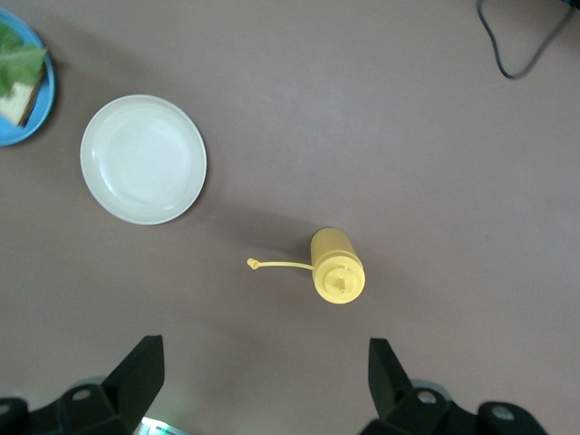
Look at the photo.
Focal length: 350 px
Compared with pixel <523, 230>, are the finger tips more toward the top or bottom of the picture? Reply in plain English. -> The finger tips are closer to the bottom edge than pixel <523, 230>.
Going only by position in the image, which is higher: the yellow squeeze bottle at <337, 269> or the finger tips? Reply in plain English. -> In the image, the yellow squeeze bottle at <337, 269> appears higher than the finger tips.
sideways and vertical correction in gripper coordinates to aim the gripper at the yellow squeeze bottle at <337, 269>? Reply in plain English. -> Move 6.7 centimetres right and 2.9 centimetres down.
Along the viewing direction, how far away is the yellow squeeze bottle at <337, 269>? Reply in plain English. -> 41.4 centimetres.
